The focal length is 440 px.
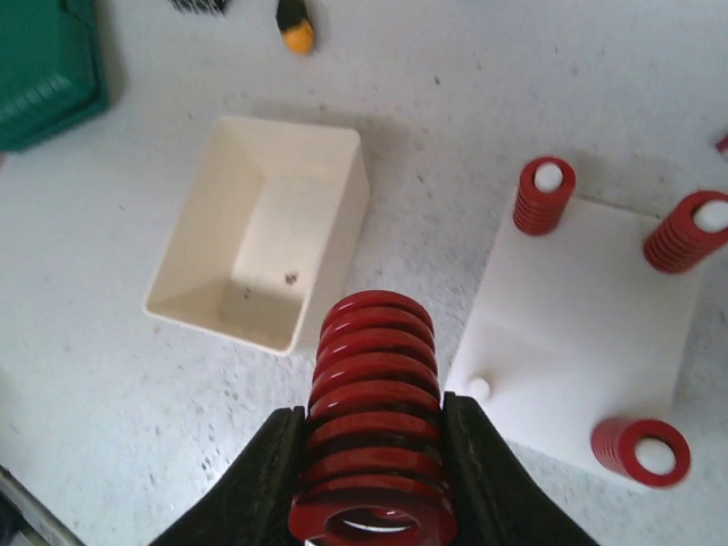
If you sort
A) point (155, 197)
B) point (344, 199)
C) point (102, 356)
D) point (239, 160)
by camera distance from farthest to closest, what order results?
point (155, 197) > point (102, 356) > point (239, 160) > point (344, 199)

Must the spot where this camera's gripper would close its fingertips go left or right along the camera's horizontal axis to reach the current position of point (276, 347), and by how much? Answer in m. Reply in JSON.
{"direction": "left", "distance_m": 0.050}

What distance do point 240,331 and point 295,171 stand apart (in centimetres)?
13.3

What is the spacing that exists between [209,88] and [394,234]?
229 millimetres

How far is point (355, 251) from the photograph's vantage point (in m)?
0.328

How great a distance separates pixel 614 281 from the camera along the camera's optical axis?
27.5 cm

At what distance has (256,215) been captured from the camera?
13.95 inches

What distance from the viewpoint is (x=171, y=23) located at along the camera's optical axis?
1.439 feet

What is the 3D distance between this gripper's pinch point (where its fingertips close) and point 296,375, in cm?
22.6

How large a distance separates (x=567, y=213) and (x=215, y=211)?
24.2 centimetres

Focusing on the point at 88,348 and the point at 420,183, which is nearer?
the point at 420,183

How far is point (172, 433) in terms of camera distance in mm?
322

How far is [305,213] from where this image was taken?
345 mm

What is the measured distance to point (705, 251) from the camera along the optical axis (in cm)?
22.7

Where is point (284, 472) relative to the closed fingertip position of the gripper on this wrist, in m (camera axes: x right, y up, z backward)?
(-0.013, 0.001, 0.025)

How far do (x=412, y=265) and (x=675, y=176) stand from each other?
7.23 inches

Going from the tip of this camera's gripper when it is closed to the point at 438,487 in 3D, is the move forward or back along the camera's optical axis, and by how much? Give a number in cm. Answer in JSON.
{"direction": "back", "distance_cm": 1.9}

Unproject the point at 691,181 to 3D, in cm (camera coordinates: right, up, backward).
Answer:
(21.7, 5.9, -28.7)

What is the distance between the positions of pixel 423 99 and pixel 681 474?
290 millimetres

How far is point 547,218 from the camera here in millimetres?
259

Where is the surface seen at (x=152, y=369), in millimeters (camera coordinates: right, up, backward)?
(-161, -76, -339)

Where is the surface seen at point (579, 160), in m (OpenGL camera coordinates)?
(0.153, 0.077, -0.308)

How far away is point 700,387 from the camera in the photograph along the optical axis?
10.03 inches

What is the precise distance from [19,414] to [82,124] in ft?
0.889

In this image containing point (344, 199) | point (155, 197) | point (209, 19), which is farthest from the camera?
point (209, 19)

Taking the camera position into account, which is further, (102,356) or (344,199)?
(102,356)

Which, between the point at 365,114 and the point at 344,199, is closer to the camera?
the point at 344,199
